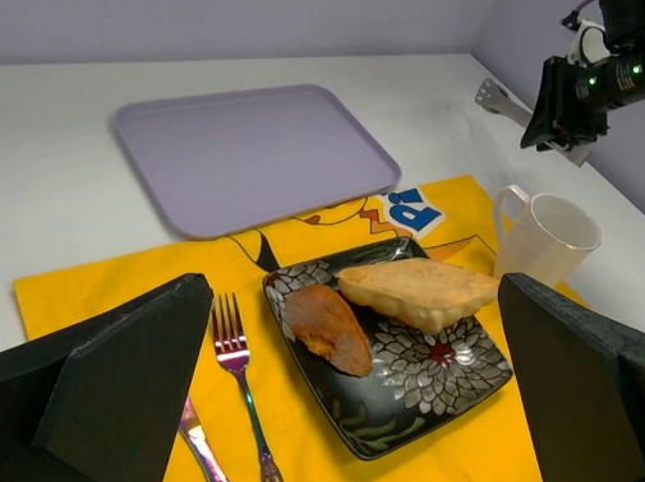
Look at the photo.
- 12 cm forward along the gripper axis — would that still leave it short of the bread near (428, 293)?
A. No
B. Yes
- B.
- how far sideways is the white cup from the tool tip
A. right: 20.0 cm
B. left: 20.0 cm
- A.
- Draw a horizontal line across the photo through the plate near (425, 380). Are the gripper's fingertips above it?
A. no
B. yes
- B.
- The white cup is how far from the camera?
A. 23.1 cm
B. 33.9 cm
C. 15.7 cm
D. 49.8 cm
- D.
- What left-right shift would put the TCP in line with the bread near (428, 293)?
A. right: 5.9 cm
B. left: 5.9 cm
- A.
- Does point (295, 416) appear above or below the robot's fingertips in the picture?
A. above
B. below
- B.
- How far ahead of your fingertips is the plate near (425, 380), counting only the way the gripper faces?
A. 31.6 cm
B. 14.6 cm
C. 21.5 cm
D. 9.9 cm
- D.
